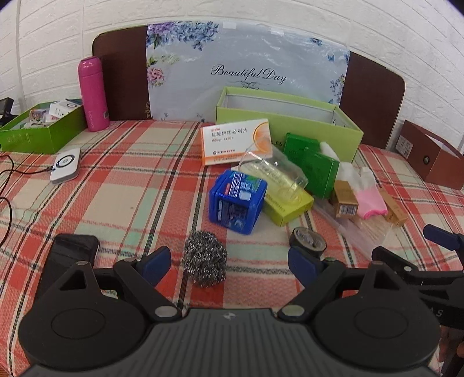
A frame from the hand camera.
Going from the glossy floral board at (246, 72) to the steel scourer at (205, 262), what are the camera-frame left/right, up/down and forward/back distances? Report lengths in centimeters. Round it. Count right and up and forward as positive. -6, -34, -25
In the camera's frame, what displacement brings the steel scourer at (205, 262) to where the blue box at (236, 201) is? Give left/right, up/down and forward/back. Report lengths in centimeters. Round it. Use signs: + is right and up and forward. 3, 5, 5
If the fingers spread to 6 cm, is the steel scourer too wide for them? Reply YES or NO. NO.
